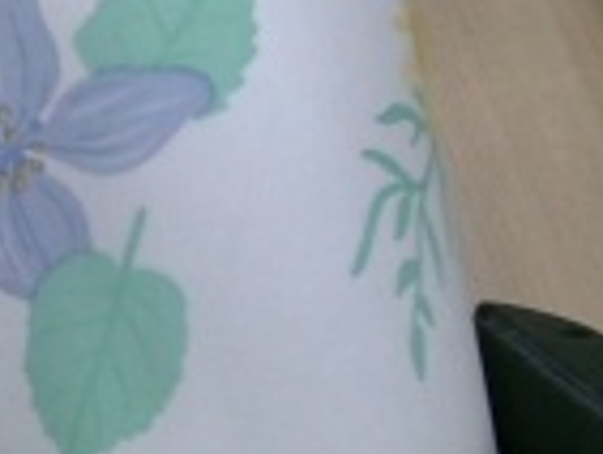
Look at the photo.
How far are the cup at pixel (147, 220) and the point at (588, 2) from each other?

Around 15.6cm.

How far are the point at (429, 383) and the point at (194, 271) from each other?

Around 1.8cm.

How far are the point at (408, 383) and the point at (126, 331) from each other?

Around 1.9cm.

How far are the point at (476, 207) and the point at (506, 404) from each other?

Around 8.8cm.

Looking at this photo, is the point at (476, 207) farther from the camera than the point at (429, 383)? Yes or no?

Yes.

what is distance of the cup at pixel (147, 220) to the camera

Estimated at 5.6cm.

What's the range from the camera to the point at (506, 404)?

Looks like 8.5cm.

